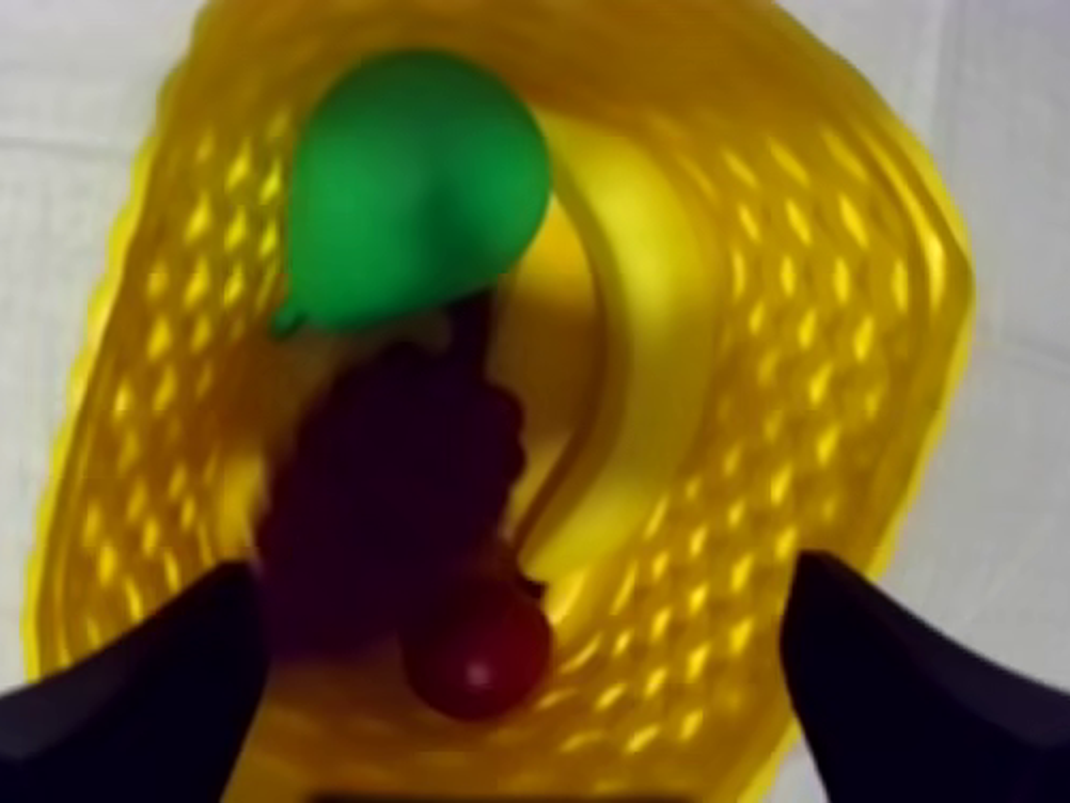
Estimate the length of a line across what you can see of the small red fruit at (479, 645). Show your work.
Real size: about 3.7 cm
Endpoints: (441, 605), (530, 698)
Apparent size = sqrt((530 - 441)^2 + (698 - 605)^2) = 129 px
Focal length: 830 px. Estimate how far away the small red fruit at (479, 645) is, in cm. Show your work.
Depth = focal length * real size / apparent size = 830 * 3.7 / 129 = 23.8 cm
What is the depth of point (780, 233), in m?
0.197
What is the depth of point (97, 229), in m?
0.222
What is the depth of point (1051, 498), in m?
0.300
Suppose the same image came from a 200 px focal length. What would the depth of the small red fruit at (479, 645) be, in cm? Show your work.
Depth = focal length * real size / apparent size = 200 * 3.7 / 129 = 5.7 cm
